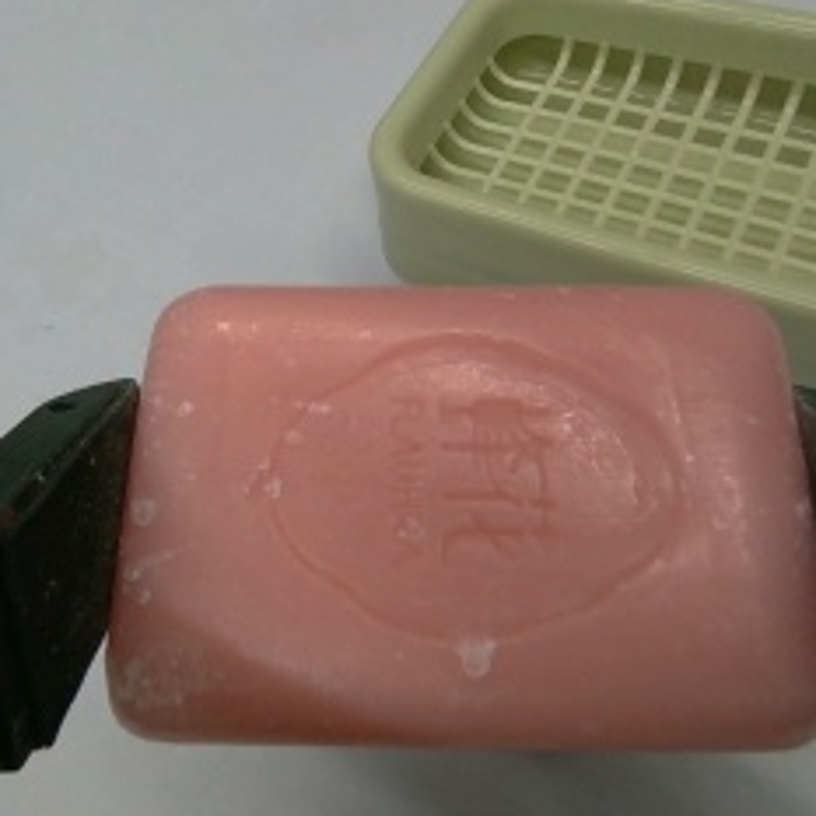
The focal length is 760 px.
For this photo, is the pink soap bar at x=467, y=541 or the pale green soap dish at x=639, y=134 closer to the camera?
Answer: The pink soap bar
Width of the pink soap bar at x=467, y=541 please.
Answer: 4.9 cm
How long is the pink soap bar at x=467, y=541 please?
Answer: 7.3 cm
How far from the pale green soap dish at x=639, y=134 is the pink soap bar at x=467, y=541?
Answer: 14.7 cm
